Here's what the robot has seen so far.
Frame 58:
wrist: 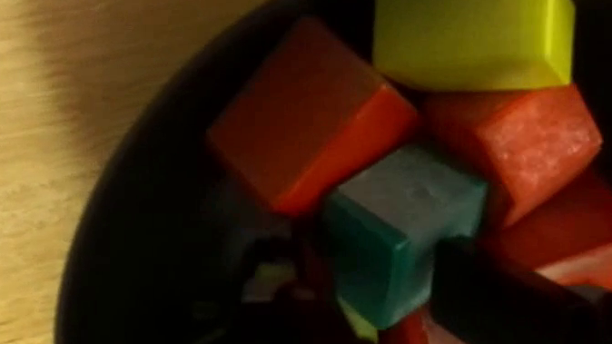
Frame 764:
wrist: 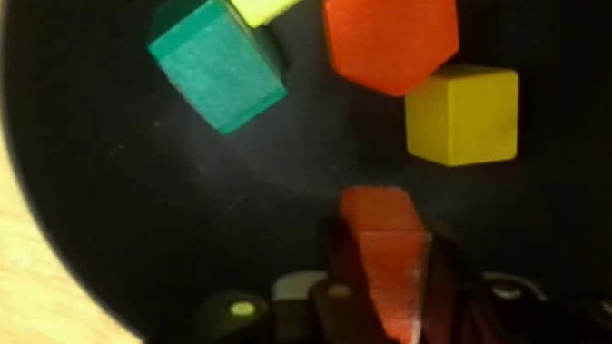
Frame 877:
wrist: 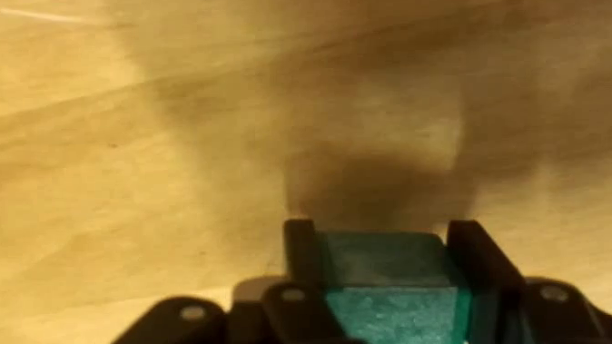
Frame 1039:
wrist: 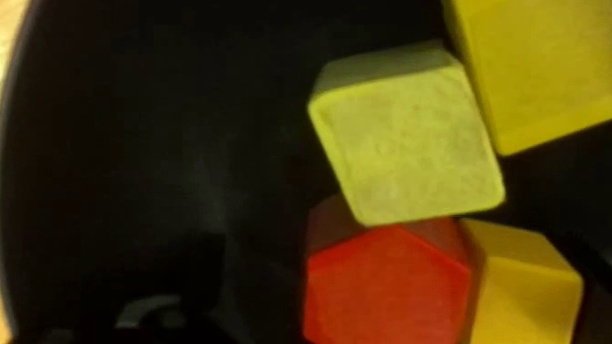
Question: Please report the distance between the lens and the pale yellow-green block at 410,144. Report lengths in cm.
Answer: 12.5 cm

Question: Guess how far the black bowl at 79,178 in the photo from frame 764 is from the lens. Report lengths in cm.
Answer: 18.4 cm

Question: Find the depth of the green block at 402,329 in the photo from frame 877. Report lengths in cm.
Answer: 15.0 cm

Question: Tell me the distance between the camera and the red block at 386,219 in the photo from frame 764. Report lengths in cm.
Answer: 16.2 cm

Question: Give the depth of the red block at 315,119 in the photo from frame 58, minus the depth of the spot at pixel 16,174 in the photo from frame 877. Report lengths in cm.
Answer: -3.4 cm

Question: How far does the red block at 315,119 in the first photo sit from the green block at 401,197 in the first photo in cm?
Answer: 2.6 cm

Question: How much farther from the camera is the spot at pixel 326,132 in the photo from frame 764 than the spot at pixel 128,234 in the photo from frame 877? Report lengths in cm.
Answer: 3.2 cm

